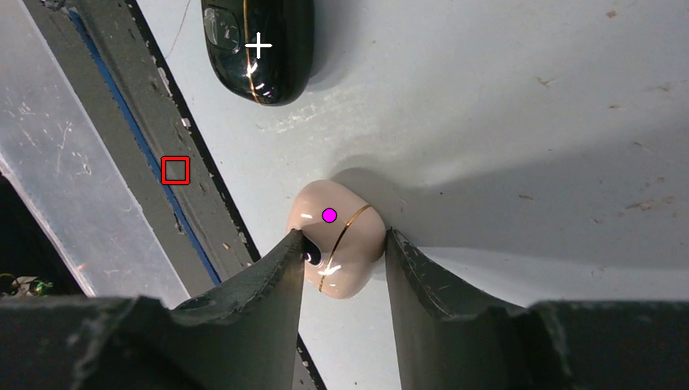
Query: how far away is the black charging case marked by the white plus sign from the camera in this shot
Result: 11.7 centimetres
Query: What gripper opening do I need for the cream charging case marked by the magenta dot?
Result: 4.2 centimetres
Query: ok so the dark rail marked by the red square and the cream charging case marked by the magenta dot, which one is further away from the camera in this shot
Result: the dark rail
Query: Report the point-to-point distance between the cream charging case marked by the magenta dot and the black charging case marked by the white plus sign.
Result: 6.7 centimetres
